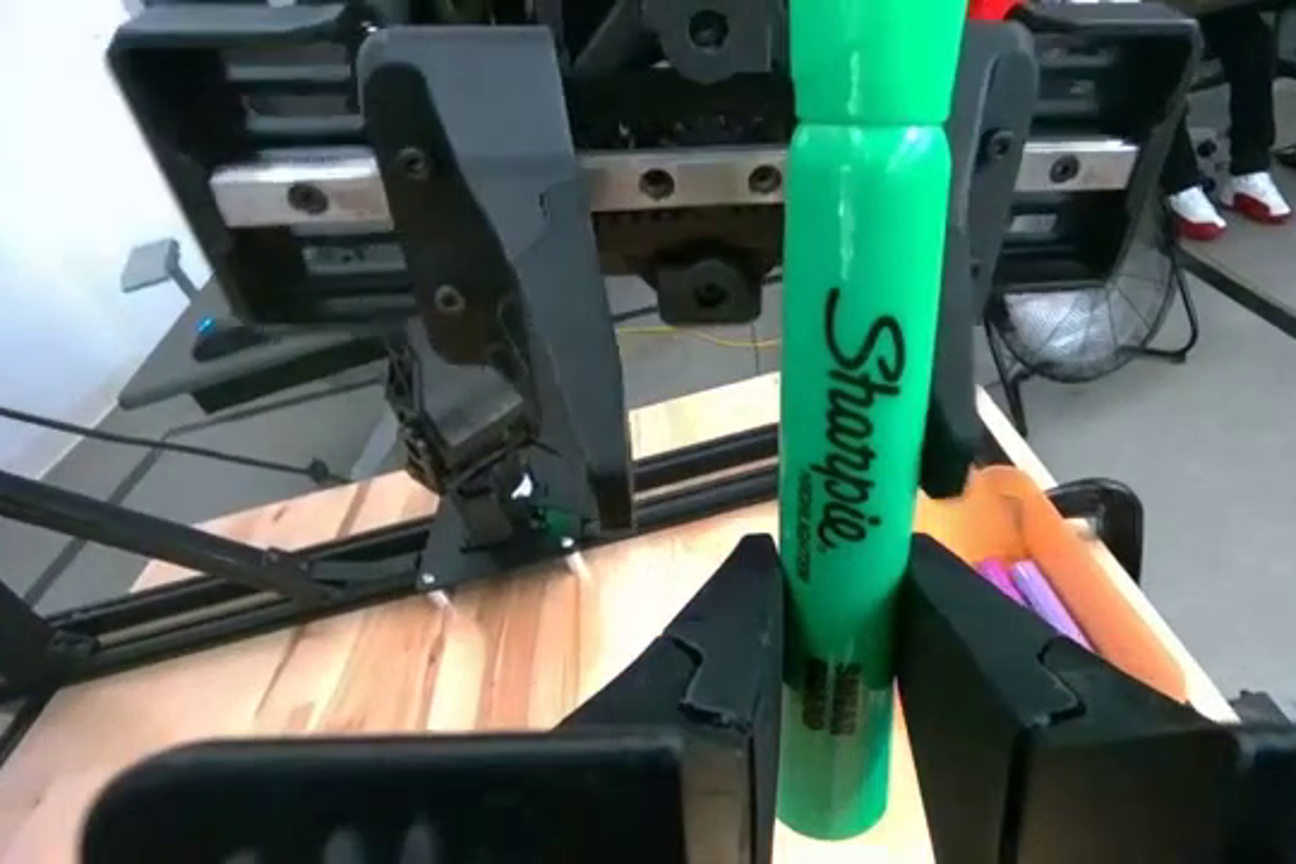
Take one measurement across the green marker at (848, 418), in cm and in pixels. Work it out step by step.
True size ≈ 1.5 cm
Endpoints: (780, 417), (922, 420)
Size in the image = √((922 − 780)² + (420 − 417)²) = 142 px
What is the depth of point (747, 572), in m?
0.092
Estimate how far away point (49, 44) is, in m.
2.521
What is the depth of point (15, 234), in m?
2.466
